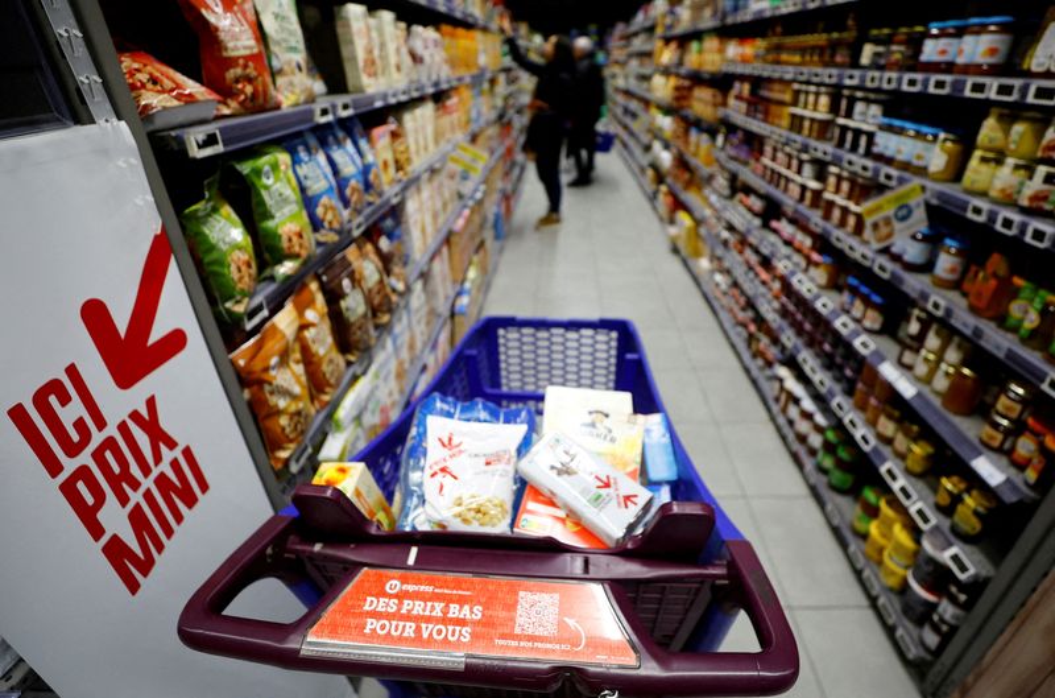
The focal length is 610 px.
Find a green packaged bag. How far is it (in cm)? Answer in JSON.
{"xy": [222, 252], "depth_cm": 102.8}
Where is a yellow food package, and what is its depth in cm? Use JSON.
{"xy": [358, 490], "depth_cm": 100.3}
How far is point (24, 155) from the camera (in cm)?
70.9
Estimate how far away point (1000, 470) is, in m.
1.340
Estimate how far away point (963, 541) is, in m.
1.449
